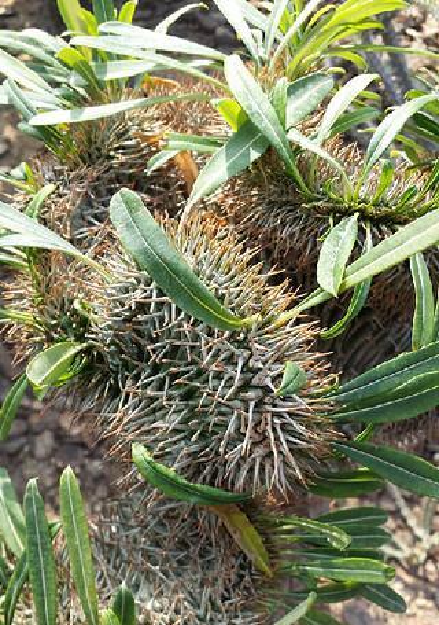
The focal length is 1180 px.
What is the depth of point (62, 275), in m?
0.600
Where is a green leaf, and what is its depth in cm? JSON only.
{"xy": [104, 110], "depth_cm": 61.9}
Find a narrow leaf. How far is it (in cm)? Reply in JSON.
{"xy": [165, 261], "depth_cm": 53.4}
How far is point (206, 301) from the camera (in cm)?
53.2
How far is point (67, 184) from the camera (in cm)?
65.3
